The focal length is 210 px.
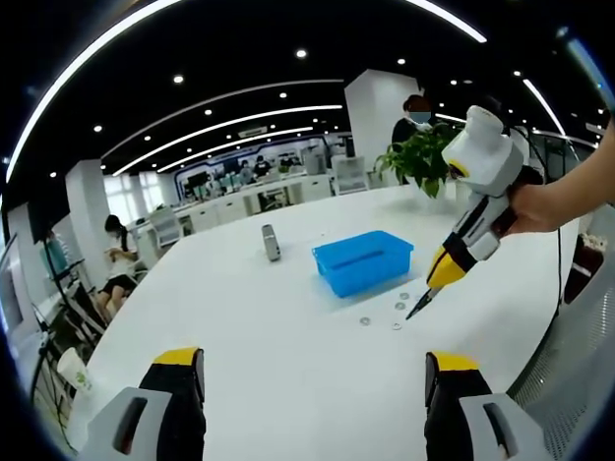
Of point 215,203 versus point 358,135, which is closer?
point 215,203

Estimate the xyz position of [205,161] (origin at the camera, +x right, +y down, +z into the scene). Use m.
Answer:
(-2.805, -1.948, 5.009)

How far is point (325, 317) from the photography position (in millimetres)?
294

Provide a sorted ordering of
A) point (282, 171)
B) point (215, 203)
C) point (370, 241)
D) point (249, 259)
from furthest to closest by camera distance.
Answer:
point (282, 171) → point (215, 203) → point (249, 259) → point (370, 241)

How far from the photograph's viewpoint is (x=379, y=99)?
2619 mm

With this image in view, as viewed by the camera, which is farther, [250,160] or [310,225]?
[250,160]

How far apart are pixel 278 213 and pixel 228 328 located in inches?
30.25

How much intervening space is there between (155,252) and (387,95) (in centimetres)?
418.1

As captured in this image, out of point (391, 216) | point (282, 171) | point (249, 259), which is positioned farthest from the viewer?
point (282, 171)

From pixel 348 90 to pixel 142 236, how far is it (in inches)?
169.50

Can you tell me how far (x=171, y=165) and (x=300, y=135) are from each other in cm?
375.1

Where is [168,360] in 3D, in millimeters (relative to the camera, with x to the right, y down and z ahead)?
(-66, 57, 66)

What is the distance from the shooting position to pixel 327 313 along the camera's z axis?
0.995 ft

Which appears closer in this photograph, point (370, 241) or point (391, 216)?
point (370, 241)

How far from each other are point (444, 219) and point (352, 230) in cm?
31.8

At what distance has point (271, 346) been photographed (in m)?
0.254

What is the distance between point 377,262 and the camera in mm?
330

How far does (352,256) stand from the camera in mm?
440

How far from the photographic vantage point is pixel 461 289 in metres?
0.273

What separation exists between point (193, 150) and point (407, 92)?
5304 mm

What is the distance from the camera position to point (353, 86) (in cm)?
310.3

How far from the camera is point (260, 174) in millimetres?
5163

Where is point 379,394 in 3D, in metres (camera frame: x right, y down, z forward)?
(0.074, 0.169, 0.156)
